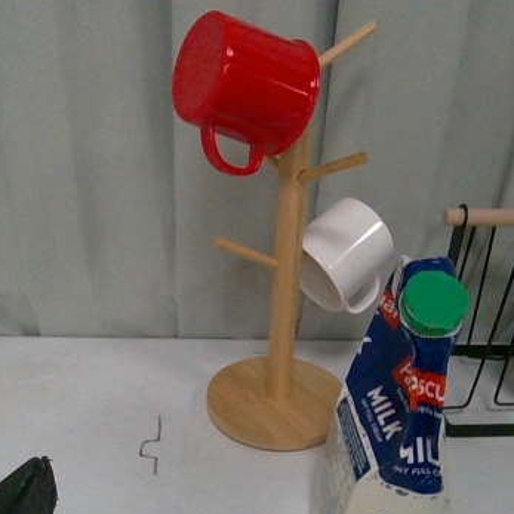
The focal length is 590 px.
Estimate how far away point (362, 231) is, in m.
0.472
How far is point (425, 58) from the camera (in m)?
0.451
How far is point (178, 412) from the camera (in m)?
0.533
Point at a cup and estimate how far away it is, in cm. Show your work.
Location: (246, 82)
Edges: (215, 168), (264, 29)
Apparent size = sqrt((264 - 215)**2 + (168 - 29)**2) = 147 px
Real size ~ 8.7 cm
Distance from the camera = focal length * real size / apparent size = 590 * 8.7 / 147 = 34.9 cm
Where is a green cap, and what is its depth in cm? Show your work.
Location: (436, 299)
Edges: (400, 303), (468, 303)
Apparent size = 468 - 400 = 68 px
Real size ~ 3.1 cm
Distance from the camera = focal length * real size / apparent size = 590 * 3.1 / 68 = 26.9 cm
